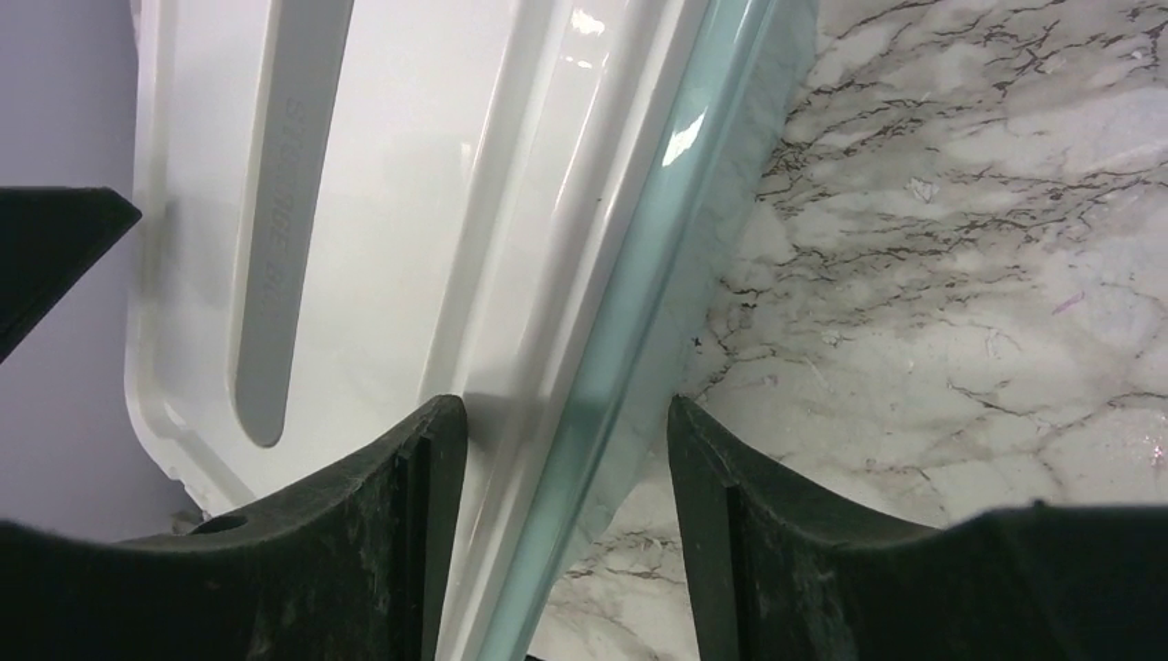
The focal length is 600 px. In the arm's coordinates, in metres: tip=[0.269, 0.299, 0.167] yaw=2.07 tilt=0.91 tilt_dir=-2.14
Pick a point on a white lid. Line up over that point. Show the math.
White lid: at (492, 131)
Spot straight below the gripper: (566, 409)
Error right in the image ~ -0.012 m
Error up in the image ~ 0.067 m
Image right, in the arm's axes = (cos(yaw), sin(yaw)) = (cos(2.07), sin(2.07)) = (-0.479, 0.878)
Image up, in the arm's axes = (-sin(yaw), cos(yaw)) = (-0.878, -0.479)
Move = error right * image right + error up * image up = -0.012 * (-0.479, 0.878) + 0.067 * (-0.878, -0.479) = (-0.053, -0.043) m
New position = tip + move = (0.269, 0.299) + (-0.053, -0.043) = (0.216, 0.256) m
Length of the move = sqrt((-0.053)**2 + (-0.043)**2) = 0.068 m
Already lined up (within 0.02 m)? 0.068 >= 0.02, so no
